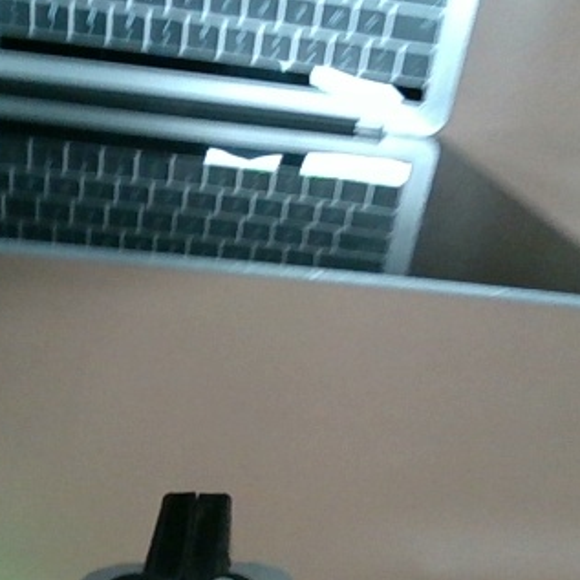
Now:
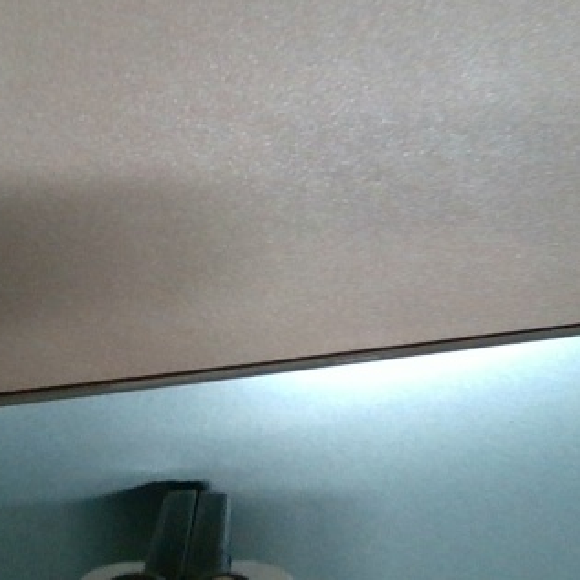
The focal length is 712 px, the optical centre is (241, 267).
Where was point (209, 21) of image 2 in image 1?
out of view
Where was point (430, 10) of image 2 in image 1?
out of view
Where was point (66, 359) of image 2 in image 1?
out of view
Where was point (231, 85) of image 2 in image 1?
out of view
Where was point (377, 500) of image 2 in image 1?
out of view
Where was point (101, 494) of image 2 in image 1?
out of view
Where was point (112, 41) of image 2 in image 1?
out of view
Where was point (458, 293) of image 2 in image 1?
out of view
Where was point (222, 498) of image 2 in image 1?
on the gripper
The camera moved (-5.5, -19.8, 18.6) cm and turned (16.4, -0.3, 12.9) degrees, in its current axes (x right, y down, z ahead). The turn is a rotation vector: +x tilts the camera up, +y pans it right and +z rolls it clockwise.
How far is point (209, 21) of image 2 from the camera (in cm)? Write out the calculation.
In image 1: out of view, so can't triangulate
Estimated depth ≈ 15.8 cm
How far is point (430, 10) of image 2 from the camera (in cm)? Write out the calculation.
In image 1: out of view, so can't triangulate
Estimated depth ≈ 16.5 cm
